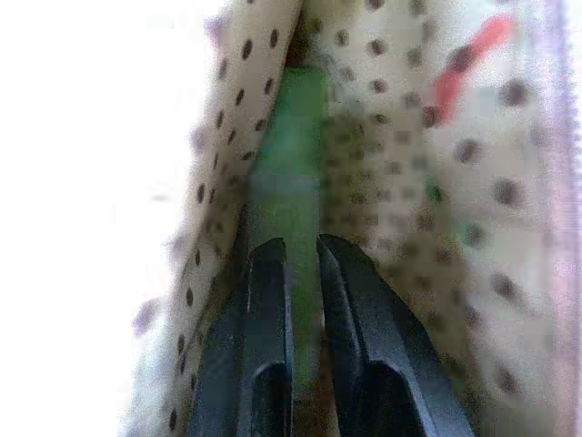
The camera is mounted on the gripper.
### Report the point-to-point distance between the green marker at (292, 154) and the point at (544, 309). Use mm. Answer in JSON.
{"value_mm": 75}

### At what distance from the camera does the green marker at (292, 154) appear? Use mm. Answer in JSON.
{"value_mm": 112}

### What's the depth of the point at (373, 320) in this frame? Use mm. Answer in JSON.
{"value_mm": 67}

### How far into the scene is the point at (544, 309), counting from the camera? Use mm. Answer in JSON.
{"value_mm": 59}

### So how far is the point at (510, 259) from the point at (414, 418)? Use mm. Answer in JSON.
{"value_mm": 32}

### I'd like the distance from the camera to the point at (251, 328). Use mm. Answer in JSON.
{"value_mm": 66}

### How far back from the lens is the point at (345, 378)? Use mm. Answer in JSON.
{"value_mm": 69}

